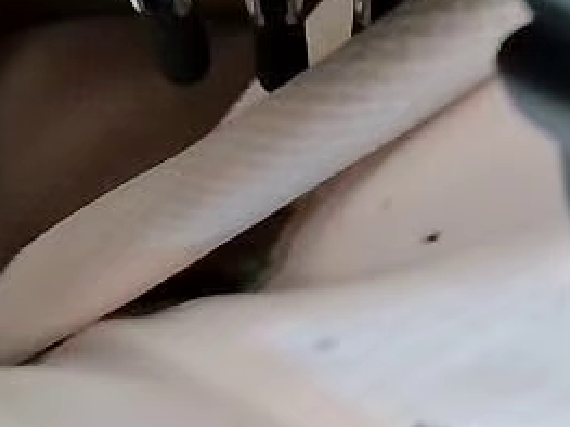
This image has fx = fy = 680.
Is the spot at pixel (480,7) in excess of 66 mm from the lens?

yes

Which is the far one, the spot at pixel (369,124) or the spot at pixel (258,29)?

the spot at pixel (258,29)

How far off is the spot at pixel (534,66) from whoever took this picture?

roughly 72 mm

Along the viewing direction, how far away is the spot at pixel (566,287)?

roughly 135 mm

